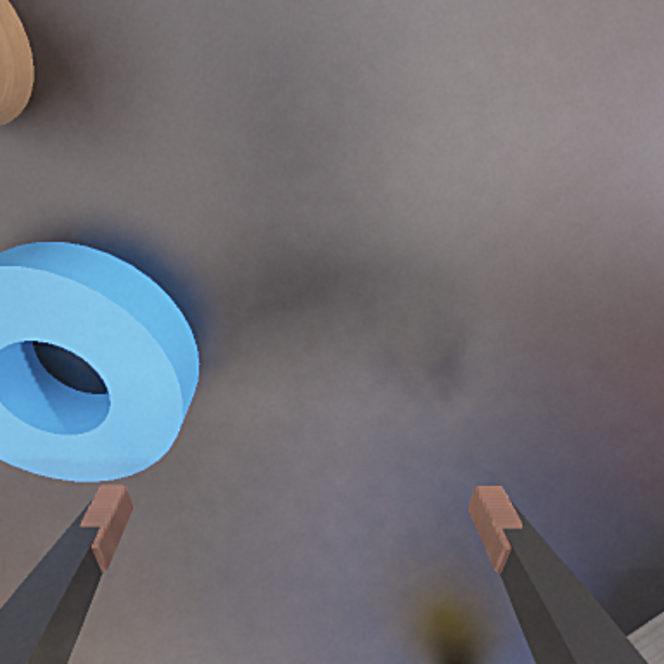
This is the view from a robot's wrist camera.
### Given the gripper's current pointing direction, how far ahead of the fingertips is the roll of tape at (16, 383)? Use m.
It's 0.017 m.

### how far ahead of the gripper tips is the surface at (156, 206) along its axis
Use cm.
Close to 2.8 cm.

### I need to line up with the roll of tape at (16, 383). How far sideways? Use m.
It comes to 0.083 m left.

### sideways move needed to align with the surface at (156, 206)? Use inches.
1.5 in left.

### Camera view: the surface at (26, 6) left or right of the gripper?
The surface at (26, 6)? left.

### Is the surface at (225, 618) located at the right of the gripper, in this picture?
No

